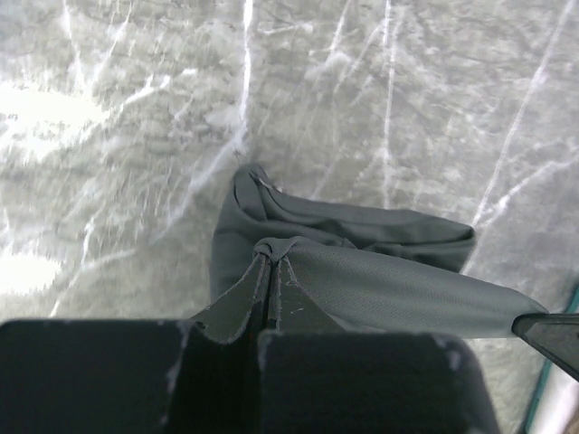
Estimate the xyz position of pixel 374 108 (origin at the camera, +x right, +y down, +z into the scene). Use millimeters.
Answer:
(62, -79, 251)

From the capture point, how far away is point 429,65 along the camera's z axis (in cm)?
26.3

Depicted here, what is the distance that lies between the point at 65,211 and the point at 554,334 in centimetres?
30.1

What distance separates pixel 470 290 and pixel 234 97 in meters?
0.19

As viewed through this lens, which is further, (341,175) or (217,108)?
(341,175)

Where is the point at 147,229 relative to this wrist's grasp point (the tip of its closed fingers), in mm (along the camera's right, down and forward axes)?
(-75, -12, 55)

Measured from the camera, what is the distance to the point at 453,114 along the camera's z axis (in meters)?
0.28

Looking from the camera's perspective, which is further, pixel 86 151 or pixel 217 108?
pixel 217 108

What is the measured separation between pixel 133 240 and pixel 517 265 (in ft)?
1.20

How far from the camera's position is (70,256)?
0.623ft

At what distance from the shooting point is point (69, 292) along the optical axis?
0.19 m

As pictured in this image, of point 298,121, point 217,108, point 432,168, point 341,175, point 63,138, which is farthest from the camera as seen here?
point 432,168

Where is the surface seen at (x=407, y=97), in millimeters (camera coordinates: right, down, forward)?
(88, -91, 261)

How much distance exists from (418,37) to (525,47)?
0.12 metres

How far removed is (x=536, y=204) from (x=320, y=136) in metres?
0.26

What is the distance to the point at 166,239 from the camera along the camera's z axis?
20.9cm

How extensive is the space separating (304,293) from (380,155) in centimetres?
18.7

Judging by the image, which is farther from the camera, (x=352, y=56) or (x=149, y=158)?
(x=352, y=56)

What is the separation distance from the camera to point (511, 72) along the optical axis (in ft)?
0.99

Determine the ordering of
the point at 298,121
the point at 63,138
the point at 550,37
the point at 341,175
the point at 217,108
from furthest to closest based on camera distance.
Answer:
1. the point at 550,37
2. the point at 341,175
3. the point at 298,121
4. the point at 217,108
5. the point at 63,138

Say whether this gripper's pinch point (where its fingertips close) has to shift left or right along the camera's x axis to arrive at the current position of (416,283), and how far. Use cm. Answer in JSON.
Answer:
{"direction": "right", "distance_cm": 8.0}

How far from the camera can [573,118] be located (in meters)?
0.35

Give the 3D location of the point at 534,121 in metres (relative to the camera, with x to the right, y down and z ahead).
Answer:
(0.230, -0.092, 0.328)

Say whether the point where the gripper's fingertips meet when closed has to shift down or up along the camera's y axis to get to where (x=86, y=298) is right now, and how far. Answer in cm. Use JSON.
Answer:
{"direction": "down", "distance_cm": 2.7}

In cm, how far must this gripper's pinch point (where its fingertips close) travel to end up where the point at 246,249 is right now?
7.4

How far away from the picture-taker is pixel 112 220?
195 mm

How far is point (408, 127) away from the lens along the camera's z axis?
10.52 inches
